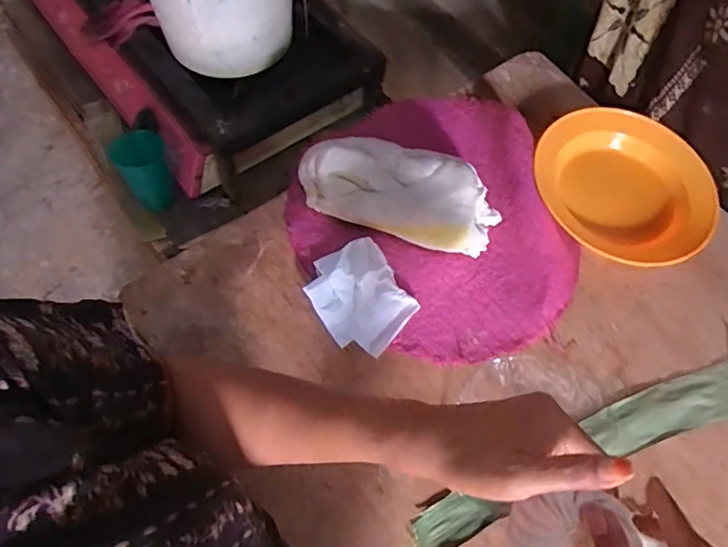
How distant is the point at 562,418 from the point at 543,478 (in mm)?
43

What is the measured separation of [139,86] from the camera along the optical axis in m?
0.866

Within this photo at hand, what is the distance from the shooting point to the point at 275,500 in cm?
49.9

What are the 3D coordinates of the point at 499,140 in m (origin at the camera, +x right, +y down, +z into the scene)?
(0.170, -0.167, 0.678)

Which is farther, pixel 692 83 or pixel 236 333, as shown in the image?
pixel 692 83

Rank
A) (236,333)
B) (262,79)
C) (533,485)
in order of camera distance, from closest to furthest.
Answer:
(533,485)
(236,333)
(262,79)

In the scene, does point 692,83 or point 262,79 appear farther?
point 262,79

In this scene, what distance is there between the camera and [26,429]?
0.220 metres

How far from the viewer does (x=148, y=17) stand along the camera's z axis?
850 mm

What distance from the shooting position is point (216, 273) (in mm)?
595

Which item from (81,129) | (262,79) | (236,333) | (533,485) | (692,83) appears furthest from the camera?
(81,129)

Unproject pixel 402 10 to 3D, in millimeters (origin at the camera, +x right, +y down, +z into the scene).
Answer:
(78, -535, 1100)

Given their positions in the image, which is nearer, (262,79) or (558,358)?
(558,358)

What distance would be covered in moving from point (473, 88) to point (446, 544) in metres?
0.575

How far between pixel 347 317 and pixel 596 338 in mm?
273

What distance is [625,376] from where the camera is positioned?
0.577 metres

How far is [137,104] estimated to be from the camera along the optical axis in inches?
35.55

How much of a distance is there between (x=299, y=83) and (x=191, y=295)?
424 millimetres

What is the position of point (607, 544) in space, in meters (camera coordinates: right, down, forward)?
(0.141, 0.157, 0.313)

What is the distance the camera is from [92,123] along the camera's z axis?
968mm

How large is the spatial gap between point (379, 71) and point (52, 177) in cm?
138.7

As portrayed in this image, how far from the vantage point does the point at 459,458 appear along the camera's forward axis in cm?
32.0

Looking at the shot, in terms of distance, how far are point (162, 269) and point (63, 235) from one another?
1.373 meters
